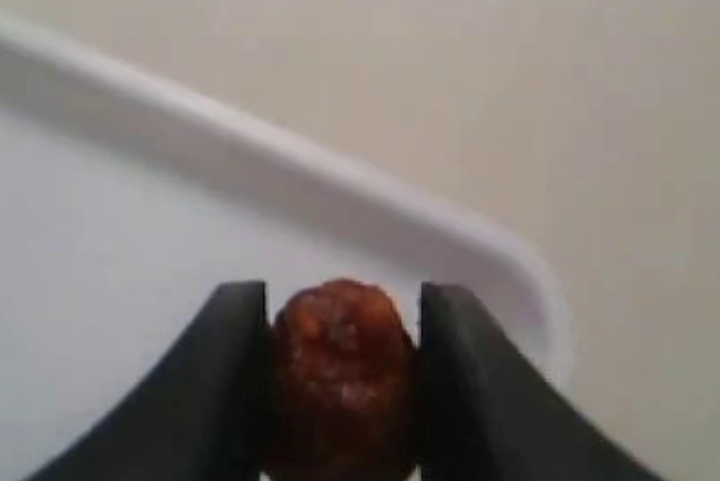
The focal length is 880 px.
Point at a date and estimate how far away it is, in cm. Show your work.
Position in the image: (341, 395)
Edge pixels: (271, 393), (414, 397)
Apparent size = sqrt((414 - 271)**2 + (397 - 393)**2) = 143 px
Actual size ~ 1.8 cm
Distance = focal length * actual size / apparent size = 880 * 1.8 / 143 = 11.1 cm
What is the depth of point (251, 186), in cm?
25.7
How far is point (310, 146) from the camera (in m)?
0.267
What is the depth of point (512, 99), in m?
0.301
